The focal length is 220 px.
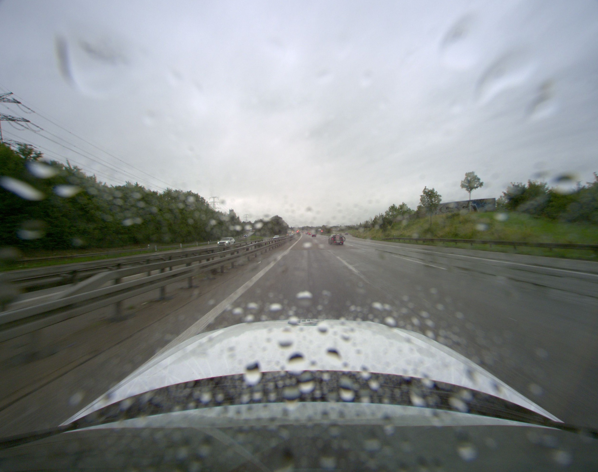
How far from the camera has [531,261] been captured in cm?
1032

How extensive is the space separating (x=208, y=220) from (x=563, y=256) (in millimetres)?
79363

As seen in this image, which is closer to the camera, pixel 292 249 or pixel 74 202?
pixel 292 249

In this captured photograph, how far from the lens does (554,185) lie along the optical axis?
3015 centimetres

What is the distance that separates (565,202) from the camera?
23.1 meters

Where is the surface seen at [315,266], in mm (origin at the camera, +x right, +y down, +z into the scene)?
(572, 1398, 10030)

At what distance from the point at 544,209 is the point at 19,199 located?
56.6 metres

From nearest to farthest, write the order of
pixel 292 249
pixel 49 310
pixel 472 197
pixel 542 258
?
pixel 49 310 → pixel 542 258 → pixel 292 249 → pixel 472 197

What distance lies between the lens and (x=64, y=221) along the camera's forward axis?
2575 centimetres

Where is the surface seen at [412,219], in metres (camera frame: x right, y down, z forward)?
(24.03, -3.31, 49.05)

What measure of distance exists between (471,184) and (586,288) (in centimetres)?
3336

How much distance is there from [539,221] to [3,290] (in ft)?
118

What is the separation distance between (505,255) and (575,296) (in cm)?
958

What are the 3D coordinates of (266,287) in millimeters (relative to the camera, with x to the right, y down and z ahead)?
(-1028, 1476, 6290)

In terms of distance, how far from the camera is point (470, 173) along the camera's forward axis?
109 feet

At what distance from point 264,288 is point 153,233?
4788cm

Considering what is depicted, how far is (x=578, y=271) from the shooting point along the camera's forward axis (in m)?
7.76

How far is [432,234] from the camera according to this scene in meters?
30.6

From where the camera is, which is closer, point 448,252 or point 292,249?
point 448,252

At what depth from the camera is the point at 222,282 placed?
7191 mm

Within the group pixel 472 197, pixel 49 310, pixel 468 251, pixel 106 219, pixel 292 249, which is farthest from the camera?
pixel 472 197

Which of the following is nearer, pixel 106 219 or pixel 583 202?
pixel 583 202

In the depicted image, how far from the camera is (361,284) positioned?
20.7 ft
